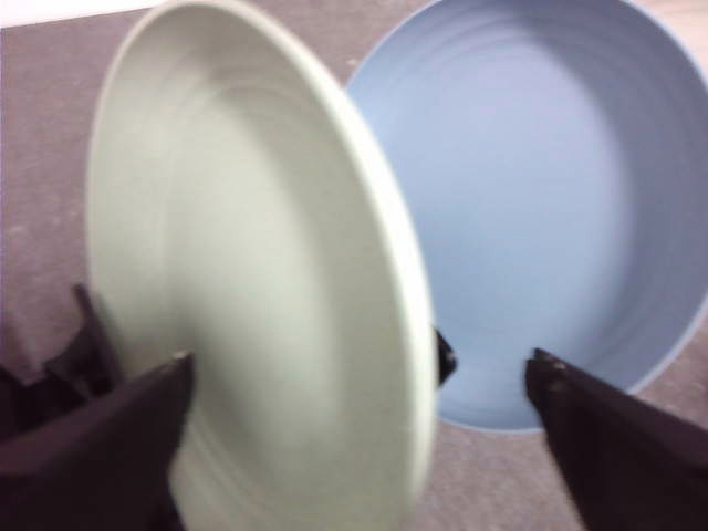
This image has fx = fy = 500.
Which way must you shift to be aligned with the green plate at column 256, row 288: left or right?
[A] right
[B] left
[B]

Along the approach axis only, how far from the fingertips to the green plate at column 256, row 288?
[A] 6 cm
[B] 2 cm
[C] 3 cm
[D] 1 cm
[A]

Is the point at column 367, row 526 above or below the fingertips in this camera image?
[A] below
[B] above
[A]

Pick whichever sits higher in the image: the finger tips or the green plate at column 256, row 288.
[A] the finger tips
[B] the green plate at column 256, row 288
[B]

